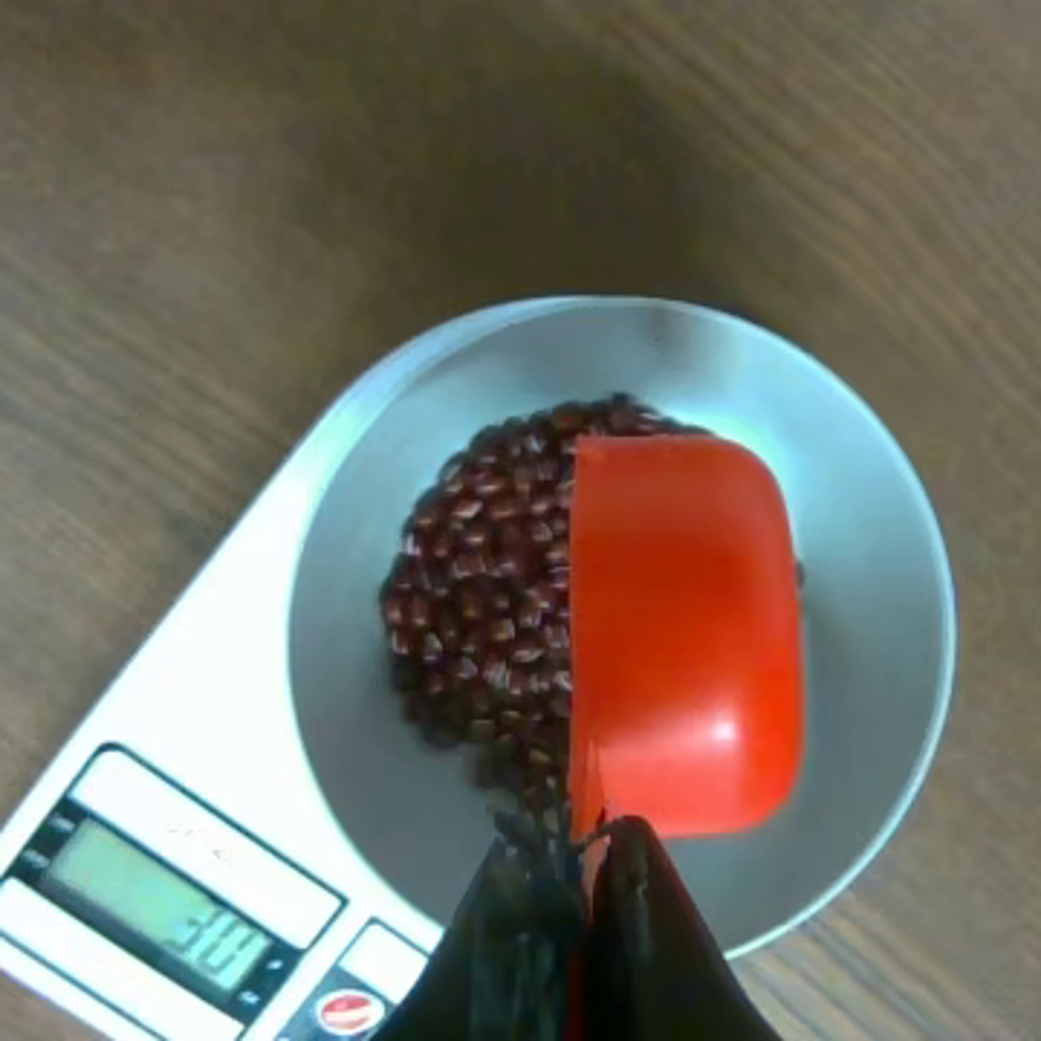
Query: For an observer opposite the camera and looking at it, does the red-orange plastic scoop at (689, 712) appear to the left of the display at (102, 868)?
(1) no
(2) yes
Result: 2
Query: To centre the red-orange plastic scoop at (689, 712), which direction would be productive to pan, left or right?
(1) left
(2) right
Result: 2
Query: Which wording, farther from or closer to, turns 'the display at (102, 868) is ___ the lens than the red-orange plastic scoop at (689, 712)' into a correct statement?
(1) closer to
(2) farther from
Result: 2
